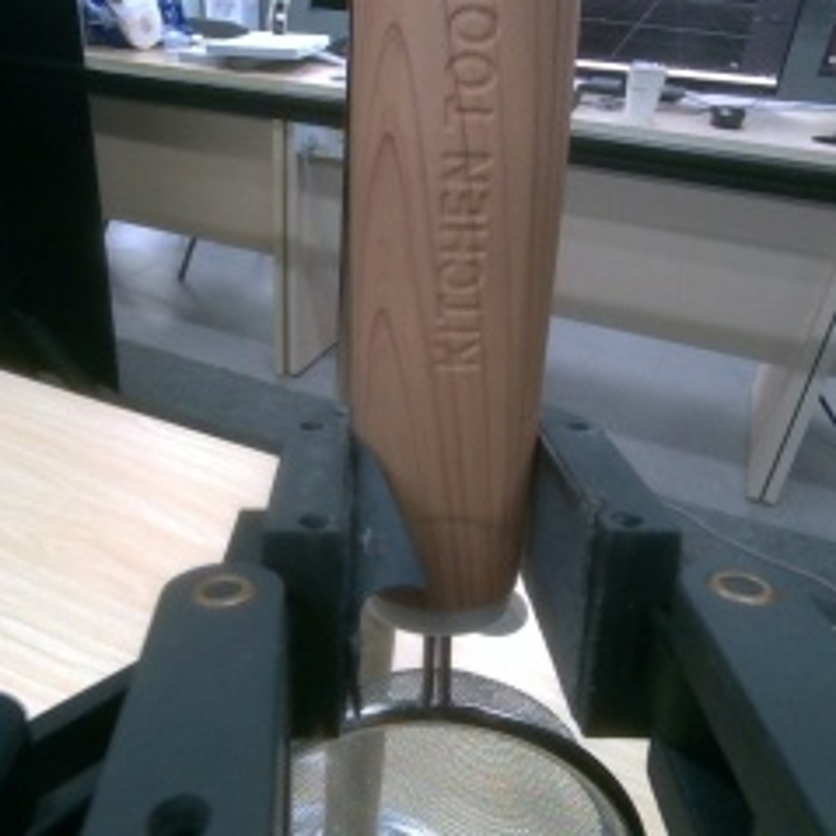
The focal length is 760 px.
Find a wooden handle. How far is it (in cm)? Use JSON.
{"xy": [463, 57], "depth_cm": 7.9}
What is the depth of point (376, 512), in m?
0.089
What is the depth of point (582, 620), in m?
0.078
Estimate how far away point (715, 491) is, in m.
1.711
